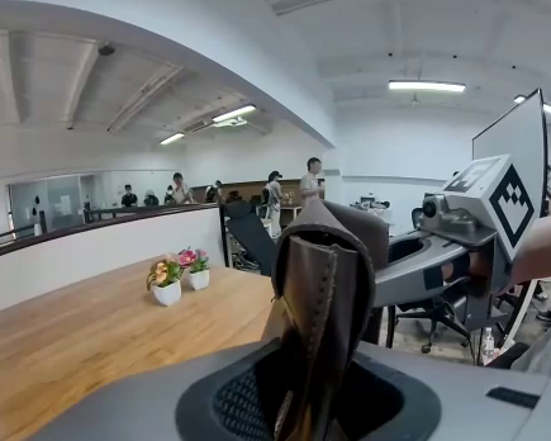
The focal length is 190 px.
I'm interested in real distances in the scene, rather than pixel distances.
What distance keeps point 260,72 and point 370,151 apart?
9.877 feet

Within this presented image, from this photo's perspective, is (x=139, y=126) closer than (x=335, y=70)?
No

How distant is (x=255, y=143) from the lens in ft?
17.223

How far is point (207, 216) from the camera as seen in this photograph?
1.388m

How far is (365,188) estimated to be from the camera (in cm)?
400.8

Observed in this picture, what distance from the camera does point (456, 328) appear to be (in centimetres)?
102.3

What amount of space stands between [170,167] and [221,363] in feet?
23.197

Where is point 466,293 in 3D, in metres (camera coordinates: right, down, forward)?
(0.182, 0.066, 0.121)

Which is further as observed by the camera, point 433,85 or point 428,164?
point 428,164

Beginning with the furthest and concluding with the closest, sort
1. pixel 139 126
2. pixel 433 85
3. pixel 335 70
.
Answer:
pixel 139 126 → pixel 335 70 → pixel 433 85

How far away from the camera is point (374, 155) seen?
12.518 feet

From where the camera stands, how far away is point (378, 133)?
3.722 meters

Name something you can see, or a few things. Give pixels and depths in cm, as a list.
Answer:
- strap [319,297]: 7.1 cm

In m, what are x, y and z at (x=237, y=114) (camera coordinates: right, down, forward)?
(-0.879, -2.366, 4.076)

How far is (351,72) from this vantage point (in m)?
2.901

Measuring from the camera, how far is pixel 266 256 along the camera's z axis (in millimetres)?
1552

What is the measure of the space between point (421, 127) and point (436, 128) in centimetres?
33.5

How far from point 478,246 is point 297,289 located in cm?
14.8
